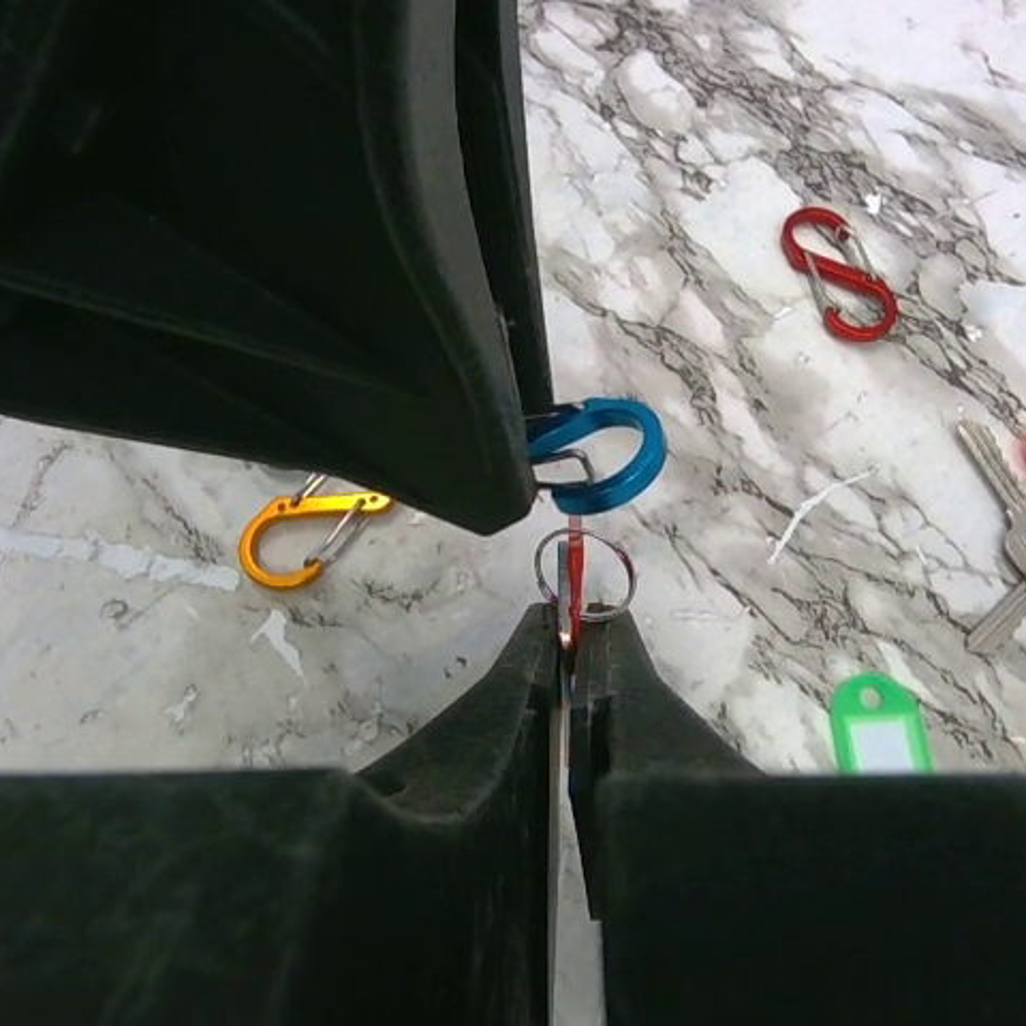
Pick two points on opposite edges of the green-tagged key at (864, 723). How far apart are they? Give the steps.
Physical size ≈ 2.2 cm
Opposite edges: (832, 723), (922, 723)
Size in the image = 922 - 832 = 90 px
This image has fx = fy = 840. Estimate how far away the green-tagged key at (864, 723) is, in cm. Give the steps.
Distance from the camera = focal length · physical size / size in the image = 840 · 2.2 / 90 = 20.5 cm
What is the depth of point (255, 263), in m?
0.090
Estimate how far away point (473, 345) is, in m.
0.097
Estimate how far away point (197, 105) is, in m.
0.073
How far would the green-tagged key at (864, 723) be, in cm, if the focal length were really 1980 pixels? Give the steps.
Distance from the camera = focal length · physical size / size in the image = 1980 · 2.2 / 90 = 48.4 cm
